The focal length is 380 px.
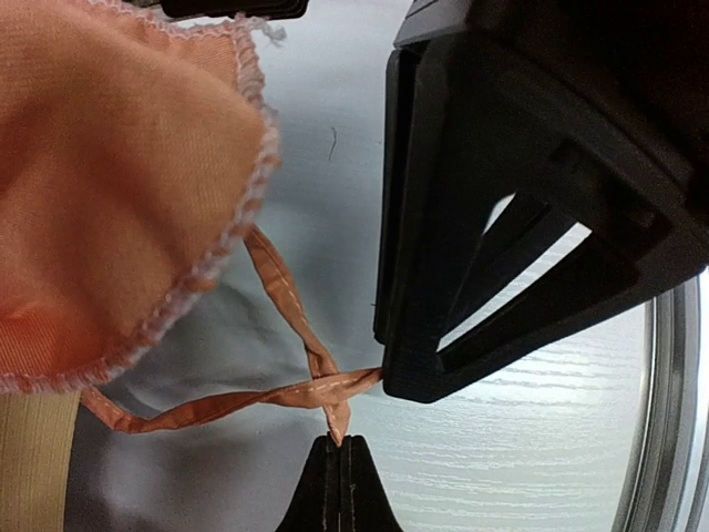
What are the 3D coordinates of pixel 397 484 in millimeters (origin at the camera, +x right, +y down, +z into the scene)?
(18, 78, 114)

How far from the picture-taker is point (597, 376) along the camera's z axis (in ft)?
0.40

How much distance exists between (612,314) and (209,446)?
0.424ft

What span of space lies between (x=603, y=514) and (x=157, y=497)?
17.8 centimetres

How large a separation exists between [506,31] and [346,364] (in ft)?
0.37

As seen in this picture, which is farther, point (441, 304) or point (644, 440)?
point (644, 440)

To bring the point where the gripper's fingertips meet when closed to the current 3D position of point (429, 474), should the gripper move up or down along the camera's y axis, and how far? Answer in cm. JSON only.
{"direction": "down", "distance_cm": 2.2}

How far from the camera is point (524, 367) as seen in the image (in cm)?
12.5

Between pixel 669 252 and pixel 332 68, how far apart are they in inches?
6.31

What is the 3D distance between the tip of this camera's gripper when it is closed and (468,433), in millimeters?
52

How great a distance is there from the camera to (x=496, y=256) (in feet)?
0.32

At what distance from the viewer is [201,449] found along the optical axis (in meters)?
0.12

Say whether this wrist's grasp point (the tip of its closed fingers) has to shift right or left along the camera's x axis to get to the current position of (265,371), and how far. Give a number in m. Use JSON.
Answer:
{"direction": "left", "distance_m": 0.027}

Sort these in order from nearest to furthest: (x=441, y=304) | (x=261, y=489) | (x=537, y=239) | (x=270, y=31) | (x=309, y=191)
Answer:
(x=441, y=304)
(x=537, y=239)
(x=261, y=489)
(x=309, y=191)
(x=270, y=31)

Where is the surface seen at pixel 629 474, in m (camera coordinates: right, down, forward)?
(0.119, 0.090, 0.109)

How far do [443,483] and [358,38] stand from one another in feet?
0.67

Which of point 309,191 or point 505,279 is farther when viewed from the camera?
point 309,191

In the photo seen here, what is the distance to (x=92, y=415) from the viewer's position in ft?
0.40

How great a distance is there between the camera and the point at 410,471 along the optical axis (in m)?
0.12

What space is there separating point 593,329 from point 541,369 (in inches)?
1.16

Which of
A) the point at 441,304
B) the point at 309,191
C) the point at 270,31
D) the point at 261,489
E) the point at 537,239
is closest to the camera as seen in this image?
the point at 441,304

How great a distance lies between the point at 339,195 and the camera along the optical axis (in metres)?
0.14

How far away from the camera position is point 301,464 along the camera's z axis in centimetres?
11.7

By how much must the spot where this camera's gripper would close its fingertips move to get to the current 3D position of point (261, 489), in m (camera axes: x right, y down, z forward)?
(-0.029, 0.028, 0.021)

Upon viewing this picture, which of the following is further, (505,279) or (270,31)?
(270,31)

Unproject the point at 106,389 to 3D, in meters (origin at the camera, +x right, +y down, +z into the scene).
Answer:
(-0.094, 0.052, 0.124)

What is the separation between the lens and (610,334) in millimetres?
127
